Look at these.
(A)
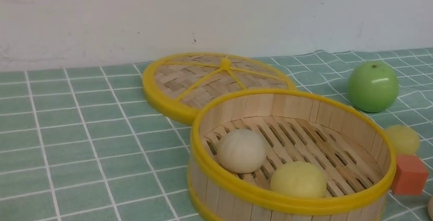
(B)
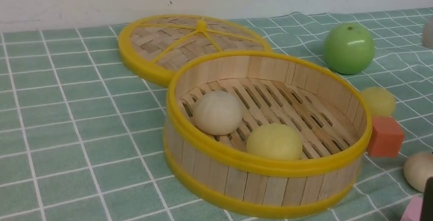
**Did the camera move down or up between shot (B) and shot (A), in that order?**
up

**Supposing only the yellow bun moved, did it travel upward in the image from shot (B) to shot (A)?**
no

